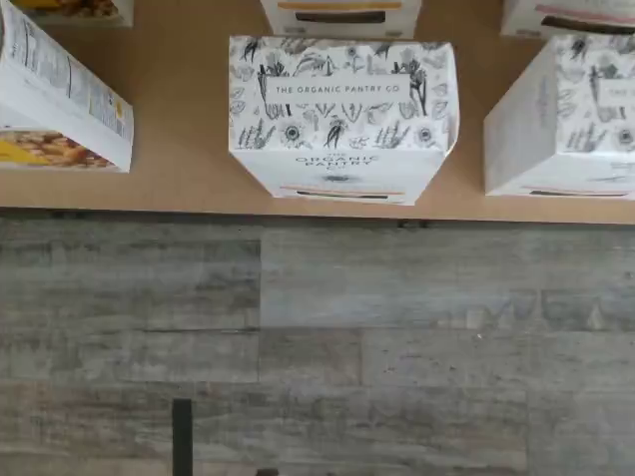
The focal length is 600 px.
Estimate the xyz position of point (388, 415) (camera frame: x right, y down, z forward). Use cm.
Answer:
(6.6, 16.4, 55.3)

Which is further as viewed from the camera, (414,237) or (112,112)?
(414,237)

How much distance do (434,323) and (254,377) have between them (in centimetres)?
17.7

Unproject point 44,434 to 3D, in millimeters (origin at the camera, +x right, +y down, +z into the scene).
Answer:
(-258, 186, 574)

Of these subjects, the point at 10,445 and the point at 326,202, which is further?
the point at 10,445

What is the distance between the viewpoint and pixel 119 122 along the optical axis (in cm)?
48.6

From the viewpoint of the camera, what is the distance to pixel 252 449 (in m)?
0.559

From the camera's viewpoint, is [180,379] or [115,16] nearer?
[115,16]

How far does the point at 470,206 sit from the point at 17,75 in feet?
1.110

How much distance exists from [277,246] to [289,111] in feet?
0.870

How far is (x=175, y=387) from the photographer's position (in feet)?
1.867

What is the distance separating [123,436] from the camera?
0.569 metres

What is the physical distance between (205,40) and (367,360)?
320 millimetres

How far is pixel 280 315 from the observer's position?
0.569 m

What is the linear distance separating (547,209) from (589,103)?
18.5 cm

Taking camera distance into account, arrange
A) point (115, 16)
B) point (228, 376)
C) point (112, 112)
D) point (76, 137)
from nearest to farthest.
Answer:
point (76, 137) < point (112, 112) < point (115, 16) < point (228, 376)

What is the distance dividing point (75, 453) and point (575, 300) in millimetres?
487

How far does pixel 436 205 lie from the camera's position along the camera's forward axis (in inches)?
19.64

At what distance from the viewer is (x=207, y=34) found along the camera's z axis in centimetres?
52.3

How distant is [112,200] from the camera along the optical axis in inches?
20.32

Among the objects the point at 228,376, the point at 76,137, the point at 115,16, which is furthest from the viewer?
the point at 228,376

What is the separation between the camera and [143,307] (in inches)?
22.78

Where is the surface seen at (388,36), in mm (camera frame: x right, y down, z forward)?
(60, -169, 509)
